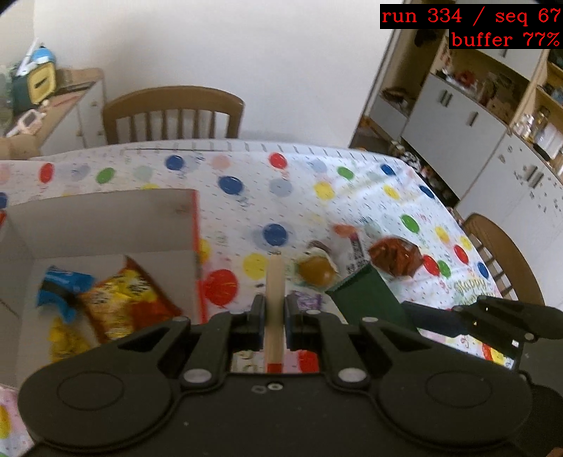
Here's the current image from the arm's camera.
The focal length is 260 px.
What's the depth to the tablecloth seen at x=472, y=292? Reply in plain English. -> The camera sees the tablecloth seen at x=472, y=292 at a depth of 40.3cm.
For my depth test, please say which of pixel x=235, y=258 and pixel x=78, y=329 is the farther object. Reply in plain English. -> Of pixel x=235, y=258 and pixel x=78, y=329, the more distant from the viewpoint is pixel x=235, y=258.
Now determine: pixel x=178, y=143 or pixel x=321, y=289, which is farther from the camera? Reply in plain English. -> Seen from the camera, of pixel x=178, y=143 and pixel x=321, y=289 the further one is pixel x=178, y=143.
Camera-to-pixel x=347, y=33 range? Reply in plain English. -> The depth of pixel x=347, y=33 is 86.6cm.
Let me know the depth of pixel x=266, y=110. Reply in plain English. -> Pixel x=266, y=110 has a depth from the camera of 111.6cm.
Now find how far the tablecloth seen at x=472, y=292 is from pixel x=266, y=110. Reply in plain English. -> The segment joining pixel x=266, y=110 and the tablecloth seen at x=472, y=292 has a length of 108.9cm.
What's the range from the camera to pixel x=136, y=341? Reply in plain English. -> Pixel x=136, y=341 sits 7.3cm from the camera.
